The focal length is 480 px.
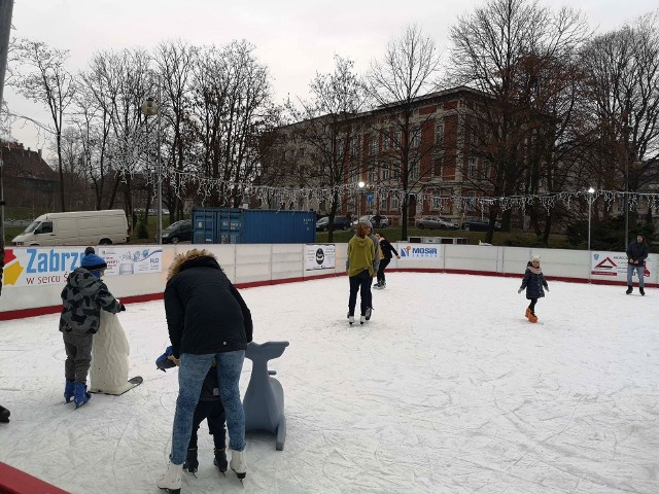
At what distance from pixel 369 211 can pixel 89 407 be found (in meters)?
42.6

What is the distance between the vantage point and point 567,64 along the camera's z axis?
2741cm

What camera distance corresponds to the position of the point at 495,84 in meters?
28.3

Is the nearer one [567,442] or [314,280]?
[567,442]

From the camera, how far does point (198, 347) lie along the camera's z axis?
283 centimetres

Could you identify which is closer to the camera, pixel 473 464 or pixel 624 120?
pixel 473 464

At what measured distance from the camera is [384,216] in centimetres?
4147

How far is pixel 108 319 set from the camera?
16.1 feet

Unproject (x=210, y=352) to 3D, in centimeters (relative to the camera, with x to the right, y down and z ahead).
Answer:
(-71, 63, 284)

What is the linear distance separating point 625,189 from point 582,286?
12.3 m

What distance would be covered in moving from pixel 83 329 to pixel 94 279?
0.48 metres

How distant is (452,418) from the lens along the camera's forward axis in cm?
458

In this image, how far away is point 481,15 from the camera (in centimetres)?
2880

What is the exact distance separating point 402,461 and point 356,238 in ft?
17.0

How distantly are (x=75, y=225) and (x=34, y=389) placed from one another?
21.1m

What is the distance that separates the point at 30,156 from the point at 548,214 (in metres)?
52.2

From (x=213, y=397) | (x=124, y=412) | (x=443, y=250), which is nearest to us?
(x=213, y=397)

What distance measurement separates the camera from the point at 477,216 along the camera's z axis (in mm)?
42031

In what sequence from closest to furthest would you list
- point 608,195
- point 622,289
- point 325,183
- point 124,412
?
point 124,412, point 622,289, point 608,195, point 325,183

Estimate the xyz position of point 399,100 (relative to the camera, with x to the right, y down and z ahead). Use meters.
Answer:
(4.53, -9.57, 31.00)

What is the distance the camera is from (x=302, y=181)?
31641 millimetres

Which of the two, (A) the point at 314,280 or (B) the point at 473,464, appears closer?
(B) the point at 473,464

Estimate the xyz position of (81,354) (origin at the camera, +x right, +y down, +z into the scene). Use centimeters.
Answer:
(-238, 103, 457)
